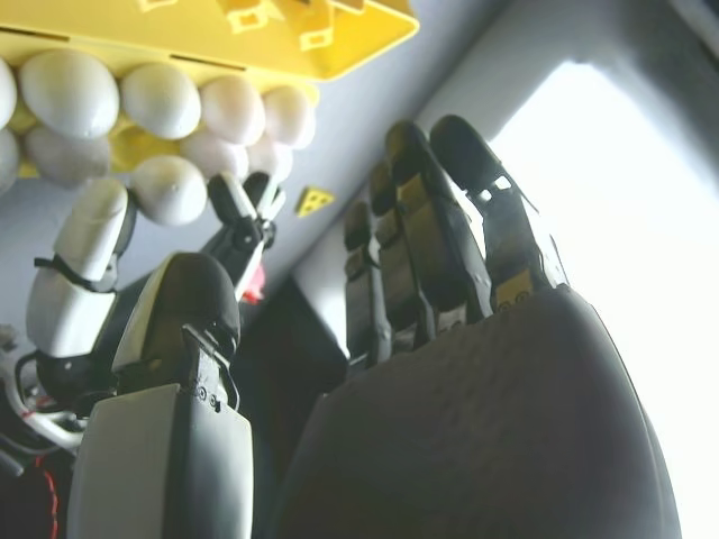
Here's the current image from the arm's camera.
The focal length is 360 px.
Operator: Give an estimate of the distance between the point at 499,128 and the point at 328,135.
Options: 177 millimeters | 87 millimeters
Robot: 177 millimeters
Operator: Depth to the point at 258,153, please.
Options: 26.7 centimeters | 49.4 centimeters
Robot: 26.7 centimeters
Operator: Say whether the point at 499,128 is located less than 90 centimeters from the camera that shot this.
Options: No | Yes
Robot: Yes
